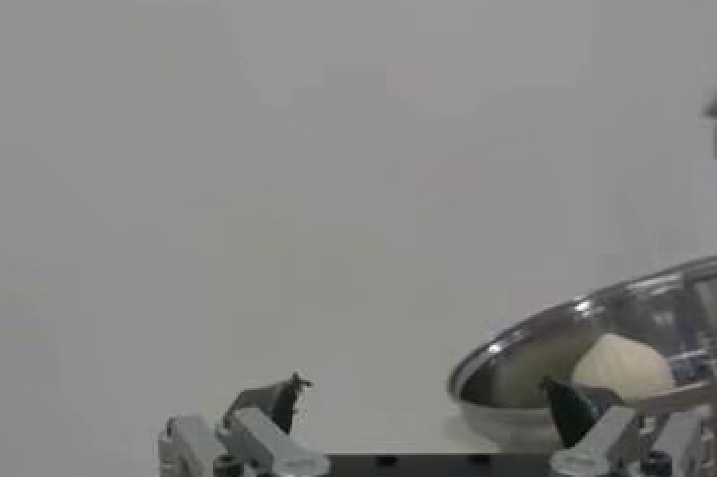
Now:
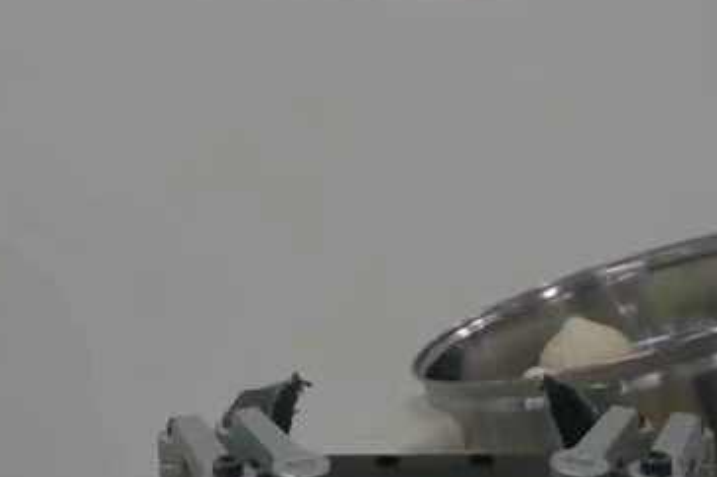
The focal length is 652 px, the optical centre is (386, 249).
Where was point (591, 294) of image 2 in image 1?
[625, 308]
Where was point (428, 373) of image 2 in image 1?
[463, 393]
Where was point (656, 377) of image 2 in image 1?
[707, 409]
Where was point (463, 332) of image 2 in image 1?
[496, 347]
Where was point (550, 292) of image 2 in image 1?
[582, 306]
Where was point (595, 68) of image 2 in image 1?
[621, 72]
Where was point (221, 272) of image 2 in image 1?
[244, 283]
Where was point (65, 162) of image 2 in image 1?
[87, 173]
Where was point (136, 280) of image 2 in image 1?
[159, 292]
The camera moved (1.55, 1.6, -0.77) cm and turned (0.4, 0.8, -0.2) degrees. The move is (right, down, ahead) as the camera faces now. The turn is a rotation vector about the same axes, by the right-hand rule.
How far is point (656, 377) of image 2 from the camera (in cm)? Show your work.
Match in image 1: (707, 409)
Lens distortion: small
Without the rotation = (707, 409) rotated by (-0.4, -0.8, 0.2) degrees = (696, 414)
Parallax in x = 696 - 656 = 40 px
Pixels from centre = 696 - 386 = 310 px
Depth = (focal length · move right - pixels from centre · move ahead) / parallax = (652 · 1.55 - 310 · (-0.77)) / 40 = (1010.6 - (-238.7)) / 40 = 1249.3 / 40 = 31.2 cm
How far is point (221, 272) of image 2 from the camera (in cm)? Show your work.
Match in image 1: (244, 283)
Lens distortion: small
Without the rotation = (244, 283) rotated by (-0.4, -0.8, 0.2) degrees = (234, 287)
Parallax in y = 287 - 272 = 15 px
Pixels from centre = 287 - 249 = 38 px
Depth = (focal length · move down - pixels from centre · move ahead) / parallax = (652 · 1.6 - 38 · (-0.77)) / 15 = (1043.2 - (-29.26)) / 15 = 1072.46 / 15 = 71.5 cm
